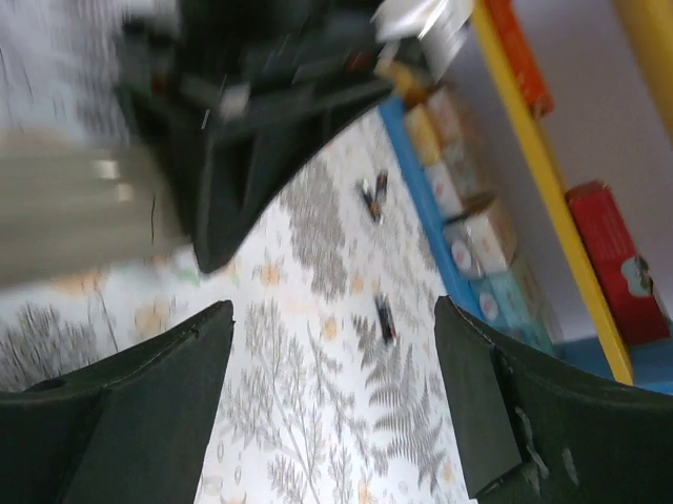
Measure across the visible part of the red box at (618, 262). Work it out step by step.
Real size ≈ 19.1 cm
Edges: (586, 184), (650, 341)
Size in pixels = √((650 − 586)² + (341 − 184)²) = 170 px
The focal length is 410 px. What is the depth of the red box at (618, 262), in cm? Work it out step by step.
Depth = focal length × real size / size in pixels = 410 × 19.1 / 170 = 46.1 cm
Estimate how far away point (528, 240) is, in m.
0.578
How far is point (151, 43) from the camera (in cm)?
14.3
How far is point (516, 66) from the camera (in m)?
0.467
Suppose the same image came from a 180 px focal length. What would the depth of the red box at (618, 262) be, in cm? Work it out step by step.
Depth = focal length × real size / size in pixels = 180 × 19.1 / 170 = 20.2 cm
